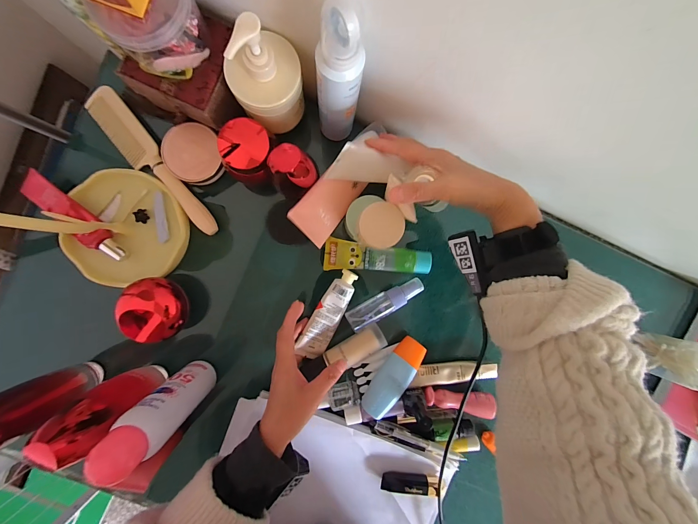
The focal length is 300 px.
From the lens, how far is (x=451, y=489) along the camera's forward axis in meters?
0.437

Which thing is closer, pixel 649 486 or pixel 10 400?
pixel 649 486

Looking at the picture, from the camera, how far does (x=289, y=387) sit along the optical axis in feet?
1.056

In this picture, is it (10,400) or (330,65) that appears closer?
(330,65)

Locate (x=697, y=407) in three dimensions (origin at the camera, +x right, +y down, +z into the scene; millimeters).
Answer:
(506, 211, 438)

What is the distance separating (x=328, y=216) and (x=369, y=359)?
202mm

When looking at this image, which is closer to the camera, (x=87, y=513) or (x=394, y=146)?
(x=394, y=146)

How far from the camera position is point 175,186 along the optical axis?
384 millimetres

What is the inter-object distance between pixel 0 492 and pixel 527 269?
134.0 cm

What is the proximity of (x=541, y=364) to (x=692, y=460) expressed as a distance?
0.459 meters

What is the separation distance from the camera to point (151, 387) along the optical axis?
1.099 ft

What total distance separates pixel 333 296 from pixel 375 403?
145mm

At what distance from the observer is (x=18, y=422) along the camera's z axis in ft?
0.896

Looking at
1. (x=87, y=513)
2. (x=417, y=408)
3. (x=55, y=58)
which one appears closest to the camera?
(x=417, y=408)

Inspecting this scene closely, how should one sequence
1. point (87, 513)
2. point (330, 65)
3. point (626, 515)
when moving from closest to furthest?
point (626, 515) < point (330, 65) < point (87, 513)

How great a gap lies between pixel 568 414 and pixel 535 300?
0.088 m

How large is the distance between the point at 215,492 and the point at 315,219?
0.962ft

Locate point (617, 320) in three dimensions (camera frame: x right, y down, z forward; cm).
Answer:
(21.3, 4.6, 24.0)

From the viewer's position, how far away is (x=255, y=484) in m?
0.298

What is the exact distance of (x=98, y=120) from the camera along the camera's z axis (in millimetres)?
391

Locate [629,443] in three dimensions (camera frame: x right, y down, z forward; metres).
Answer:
(0.193, 0.125, 0.208)

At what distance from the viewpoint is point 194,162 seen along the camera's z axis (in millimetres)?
378

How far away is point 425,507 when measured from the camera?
1.389 feet
